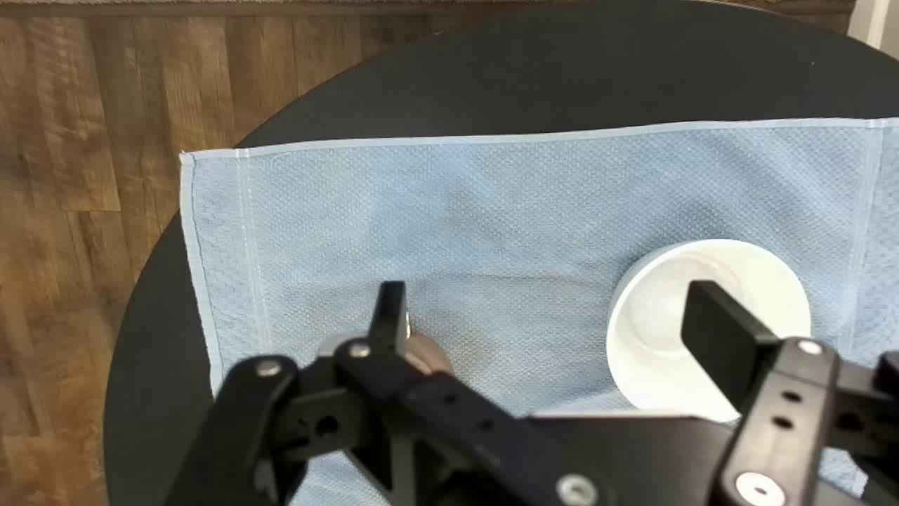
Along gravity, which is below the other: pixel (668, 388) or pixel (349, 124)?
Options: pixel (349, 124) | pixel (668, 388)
pixel (349, 124)
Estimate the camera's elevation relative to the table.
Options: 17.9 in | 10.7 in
17.9 in
